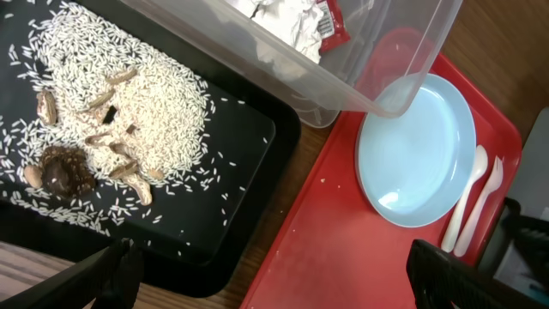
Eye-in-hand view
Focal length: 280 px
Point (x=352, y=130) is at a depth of 32.0 centimetres.
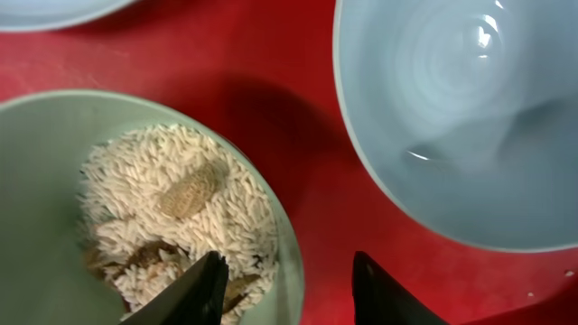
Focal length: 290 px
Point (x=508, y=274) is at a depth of 14.4 centimetres.
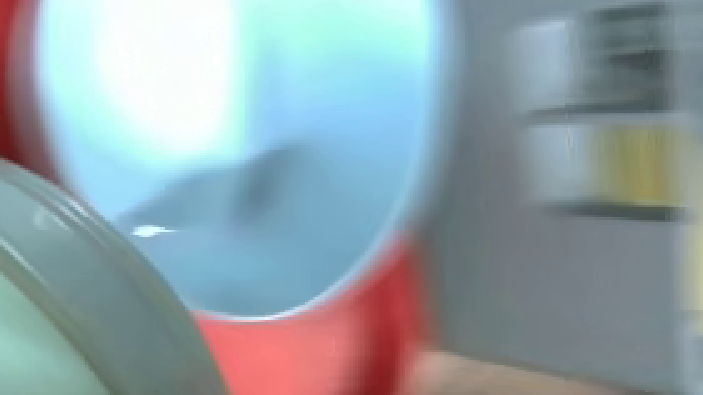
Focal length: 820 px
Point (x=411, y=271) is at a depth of 29.1 centimetres.
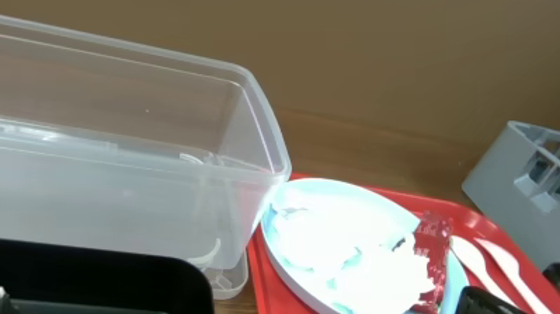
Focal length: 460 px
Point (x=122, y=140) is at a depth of 43.3 centimetres.
